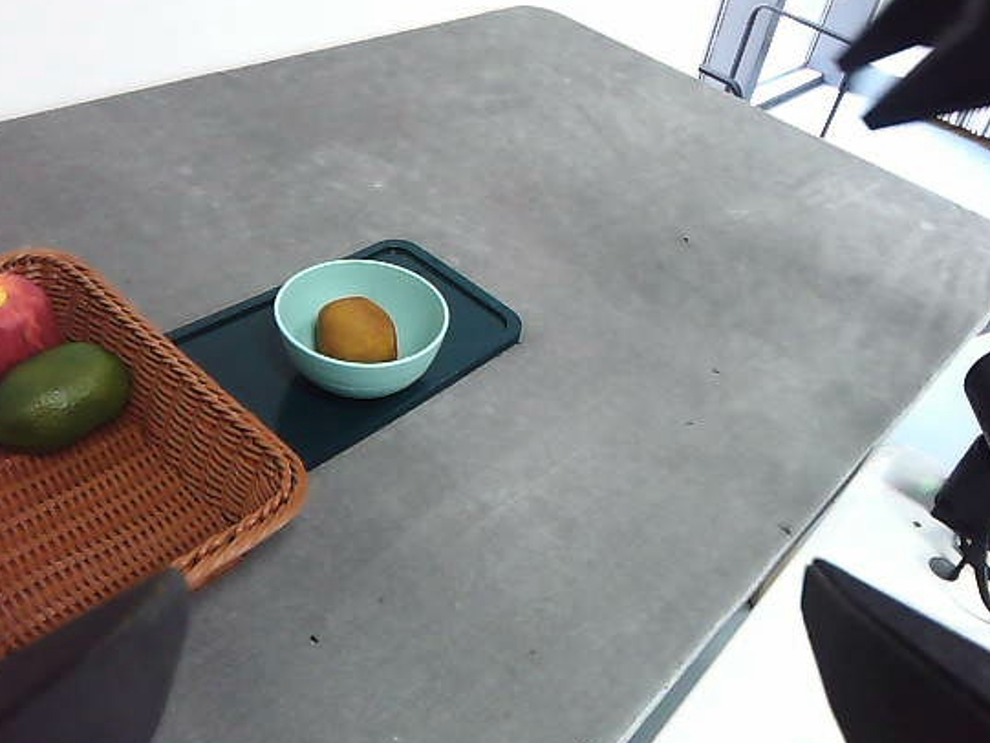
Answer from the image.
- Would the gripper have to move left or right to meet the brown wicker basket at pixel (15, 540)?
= left
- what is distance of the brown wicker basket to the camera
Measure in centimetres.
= 46.1
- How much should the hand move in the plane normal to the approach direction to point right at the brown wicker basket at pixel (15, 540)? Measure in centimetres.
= left 26.8 / down 17.0
